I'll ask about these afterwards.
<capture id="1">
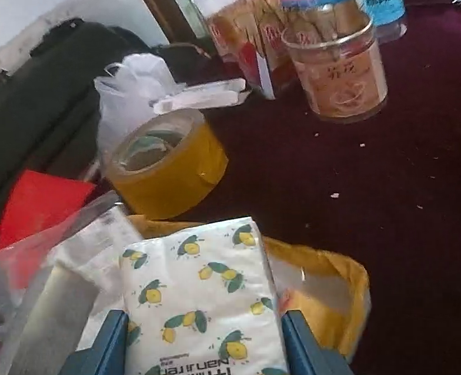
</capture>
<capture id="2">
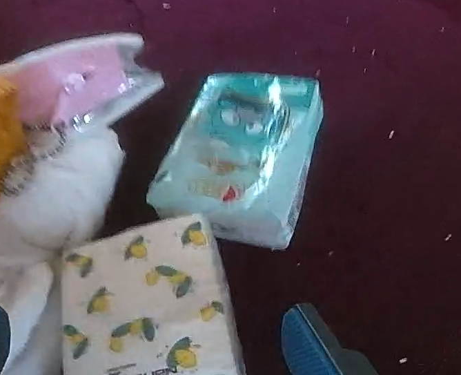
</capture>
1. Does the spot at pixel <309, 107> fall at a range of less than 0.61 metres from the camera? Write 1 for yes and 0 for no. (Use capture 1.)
1
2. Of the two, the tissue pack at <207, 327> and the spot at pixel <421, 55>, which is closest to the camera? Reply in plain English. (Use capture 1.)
Checking the tissue pack at <207, 327> against the spot at pixel <421, 55>, the one with less depth is the tissue pack at <207, 327>.
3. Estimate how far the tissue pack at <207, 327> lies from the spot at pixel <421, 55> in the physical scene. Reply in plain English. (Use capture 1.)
Between the spot at pixel <421, 55> and the tissue pack at <207, 327>, the distance is 0.387 metres.
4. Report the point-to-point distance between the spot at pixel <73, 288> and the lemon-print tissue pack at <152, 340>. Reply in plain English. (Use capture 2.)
The real-world distance between the spot at pixel <73, 288> and the lemon-print tissue pack at <152, 340> is approximately 0.036 metres.
